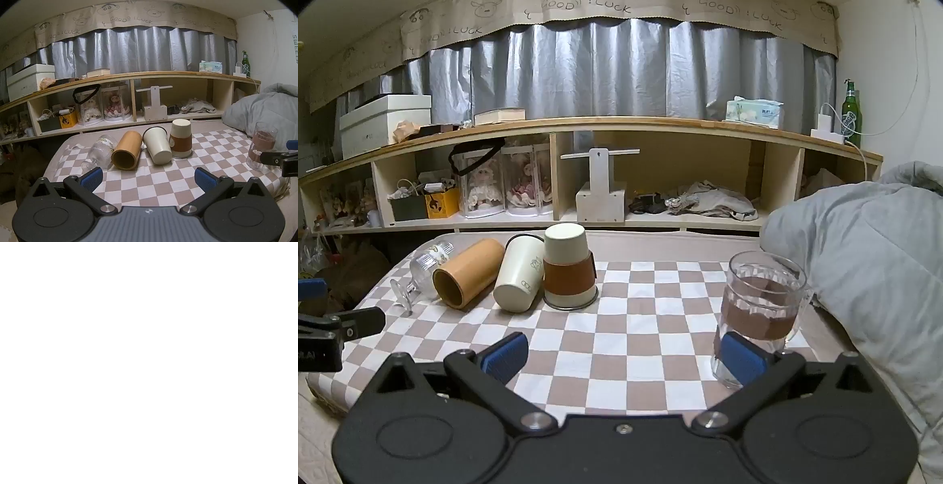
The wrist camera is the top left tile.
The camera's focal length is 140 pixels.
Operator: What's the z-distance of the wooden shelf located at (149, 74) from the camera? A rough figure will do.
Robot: About 713 mm.
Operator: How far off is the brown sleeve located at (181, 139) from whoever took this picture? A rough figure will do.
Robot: Close to 401 mm.
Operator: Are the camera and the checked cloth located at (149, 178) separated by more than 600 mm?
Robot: No.
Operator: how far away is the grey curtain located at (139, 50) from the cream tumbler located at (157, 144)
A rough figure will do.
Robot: Estimated: 871 mm.
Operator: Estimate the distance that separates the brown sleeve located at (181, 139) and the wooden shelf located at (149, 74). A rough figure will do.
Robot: Looks like 477 mm.
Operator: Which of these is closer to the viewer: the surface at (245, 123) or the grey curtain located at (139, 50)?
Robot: The surface at (245, 123) is nearer the lens.
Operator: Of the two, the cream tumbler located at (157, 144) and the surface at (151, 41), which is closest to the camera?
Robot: I'd say the cream tumbler located at (157, 144).
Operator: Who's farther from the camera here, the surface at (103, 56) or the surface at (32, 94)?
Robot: The farther one is the surface at (103, 56).
